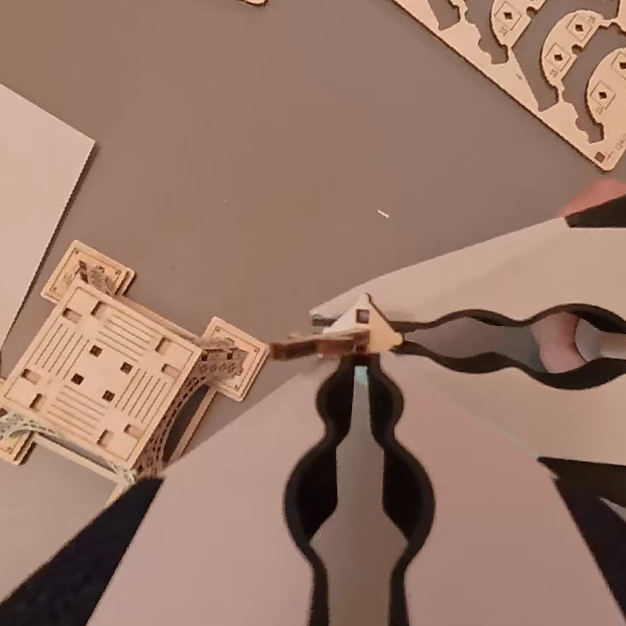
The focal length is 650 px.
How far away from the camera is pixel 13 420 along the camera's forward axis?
0.748 feet

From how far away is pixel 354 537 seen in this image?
0.819 ft

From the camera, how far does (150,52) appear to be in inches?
11.44

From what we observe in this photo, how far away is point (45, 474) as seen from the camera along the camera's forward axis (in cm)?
24.4

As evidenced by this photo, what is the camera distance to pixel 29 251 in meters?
0.260
